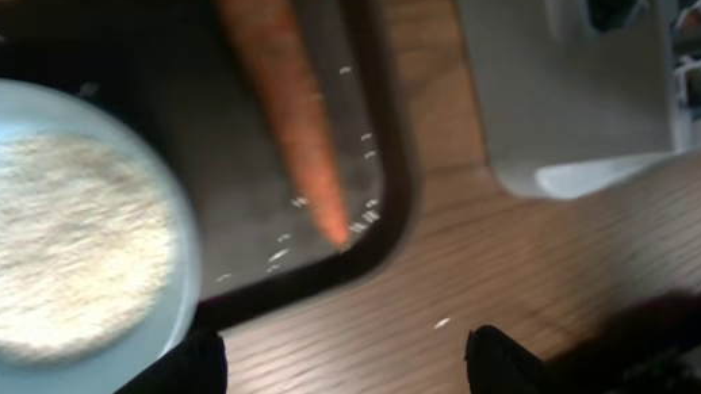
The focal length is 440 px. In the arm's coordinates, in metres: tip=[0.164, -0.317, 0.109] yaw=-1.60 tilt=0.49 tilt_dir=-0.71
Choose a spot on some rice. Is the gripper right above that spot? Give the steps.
Rice: at (49, 280)
Where the gripper would land: (261, 245)
Error right in the picture: about -0.084 m
Error up in the picture: about -0.007 m
Picture right, in the arm's axes = (cos(yaw), sin(yaw)) = (cos(-1.60), sin(-1.60)) = (-0.029, -1.000)
Picture up, in the arm's axes = (-sin(yaw), cos(yaw)) = (1.000, -0.029)
Move = error right * picture right + error up * picture up = -0.084 * (-0.029, -1.000) + (-0.007) * (1.000, -0.029) = (-0.005, 0.084) m
New position = tip + move = (0.164, -0.317) + (-0.005, 0.084) = (0.159, -0.233) m
Length of the move = sqrt((-0.005)^2 + 0.084^2) = 0.084 m
Lined up (within 0.02 m)? 0.084 >= 0.02, so no
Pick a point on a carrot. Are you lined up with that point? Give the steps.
Carrot: at (256, 11)
Where the gripper would land: (261, 245)
Error right in the picture: about -0.006 m
Error up in the picture: about 0.098 m
Picture right, in the arm's axes = (cos(yaw), sin(yaw)) = (cos(-1.60), sin(-1.60)) = (-0.029, -1.000)
Picture up, in the arm's axes = (-sin(yaw), cos(yaw)) = (1.000, -0.029)
Move = error right * picture right + error up * picture up = -0.006 * (-0.029, -1.000) + 0.098 * (1.000, -0.029) = (0.098, 0.003) m
New position = tip + move = (0.164, -0.317) + (0.098, 0.003) = (0.262, -0.314) m
Length of the move = sqrt(0.098^2 + 0.003^2) = 0.098 m
Lined up (within 0.02 m)? 0.098 >= 0.02, so no
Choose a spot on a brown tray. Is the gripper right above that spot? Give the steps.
Brown tray: at (110, 30)
Where the gripper would land: (261, 245)
Error right in the picture: about -0.062 m
Error up in the picture: about 0.093 m
Picture right, in the arm's axes = (cos(yaw), sin(yaw)) = (cos(-1.60), sin(-1.60)) = (-0.029, -1.000)
Picture up, in the arm's axes = (-sin(yaw), cos(yaw)) = (1.000, -0.029)
Move = error right * picture right + error up * picture up = -0.062 * (-0.029, -1.000) + 0.093 * (1.000, -0.029) = (0.095, 0.059) m
New position = tip + move = (0.164, -0.317) + (0.095, 0.059) = (0.259, -0.258) m
Length of the move = sqrt(0.095^2 + 0.059^2) = 0.112 m
Lined up (within 0.02 m)? 0.112 >= 0.02, so no
